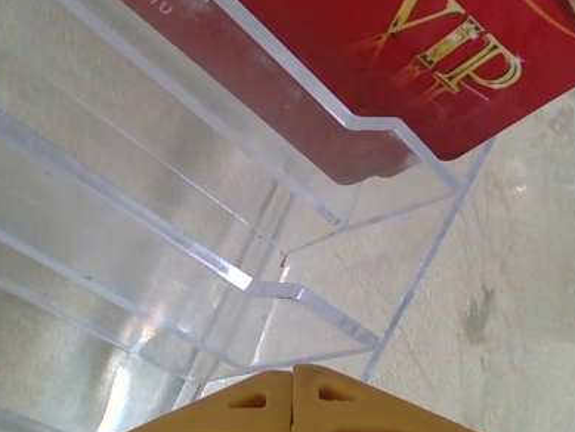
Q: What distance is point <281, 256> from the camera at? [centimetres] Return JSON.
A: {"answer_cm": 15.6}
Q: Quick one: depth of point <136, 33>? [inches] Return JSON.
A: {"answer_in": 5.0}
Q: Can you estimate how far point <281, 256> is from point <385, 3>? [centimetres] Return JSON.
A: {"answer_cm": 8.3}
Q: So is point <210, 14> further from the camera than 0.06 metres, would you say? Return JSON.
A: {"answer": true}
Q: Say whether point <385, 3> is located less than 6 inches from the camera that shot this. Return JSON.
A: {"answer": true}
